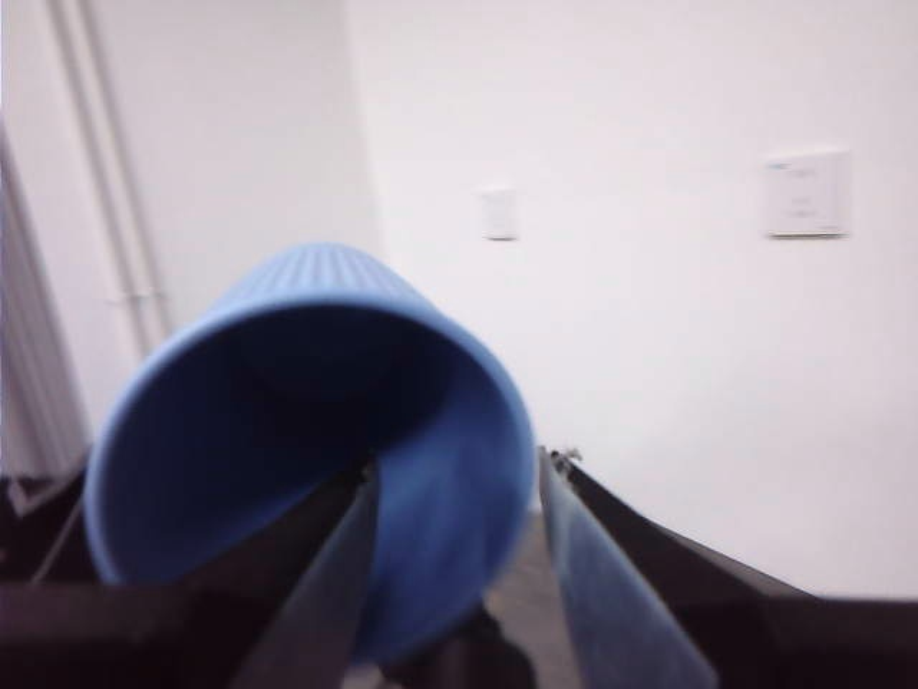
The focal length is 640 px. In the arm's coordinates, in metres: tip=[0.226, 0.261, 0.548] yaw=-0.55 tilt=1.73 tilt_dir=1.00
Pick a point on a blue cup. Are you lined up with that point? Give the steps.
Blue cup: pixel (310, 431)
Where the gripper would land if lowered vertically: (469, 467)
Offset right in the image: about -0.046 m
Offset up in the image: about 0.050 m
Image right, in the arm's axes = (cos(yaw), sin(yaw)) = (cos(-0.55), sin(-0.55)) = (0.853, -0.523)
Image up, in the arm's axes = (-sin(yaw), cos(yaw)) = (0.523, 0.853)
Move = offset right * image right + offset up * image up = -0.046 * (0.853, -0.523) + 0.050 * (0.523, 0.853) = (-0.013, 0.067) m
New position = tip + move = (0.226, 0.261) + (-0.013, 0.067) = (0.213, 0.328) m
Distance to move = sqrt((-0.013)^2 + 0.067^2) = 0.068 m
Lined up (within 0.02 m)? 0.068 >= 0.02, so no
